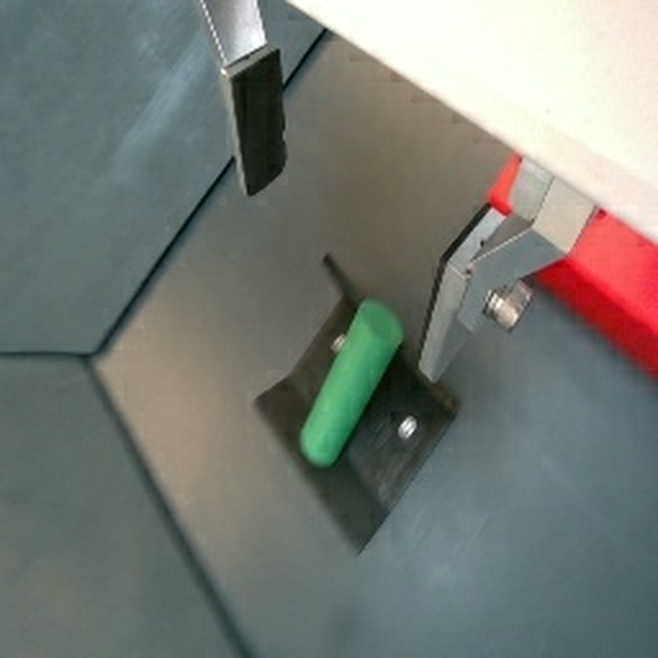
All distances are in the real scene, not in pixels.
The distance from the point at (x=456, y=361) to the point at (x=21, y=60) is 16.7 inches.
From where the picture was taken, the point at (x=499, y=553) is about 11.5 inches away.
The point at (x=494, y=165) sits 13.4 inches from the camera.
Out of the point at (x=566, y=122) and the point at (x=21, y=60), closest to the camera is the point at (x=566, y=122).
The point at (x=124, y=628) appears at a camera distance of 12.1 inches.
The distance between the camera and the point at (x=402, y=204) comes out to 14.1 inches.
The straight-line distance between the point at (x=124, y=628) and the point at (x=499, y=553) is 11.3 inches.
The point at (x=494, y=165) lies at a distance from the point at (x=402, y=204) of about 3.2 inches.
